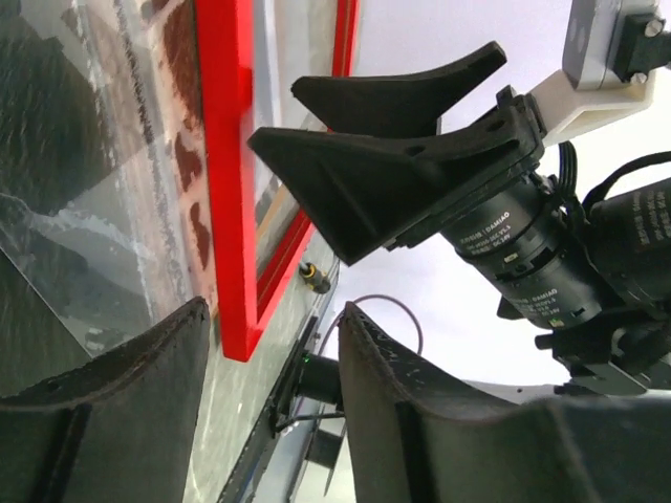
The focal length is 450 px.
Prompt: Depth of the spot at x=509, y=92 from the viewer in cm? Just the number.
Response: 25

Prompt: does the spot at x=325, y=213 sit closer to the lens than the spot at x=468, y=166 does
(yes/no)
Response: no

Prompt: At what distance from the camera does the spot at x=116, y=428 appear in cm? Just the number.
Response: 7

Prompt: Distance of the spot at x=199, y=113 from the lens in cm? Just the number.
Response: 23

Prompt: Please determine whether the spot at x=72, y=169 is closer to the camera than the spot at x=384, y=97. (yes/no)
Response: yes

Prompt: Please determine how far apart the spot at x=199, y=113 and the spot at x=72, y=169 are. (in cm) Just the number.
Response: 9

Prompt: How much is the distance from the spot at x=509, y=92 to the spot at x=468, y=166 in cm? Just the number.
Response: 8

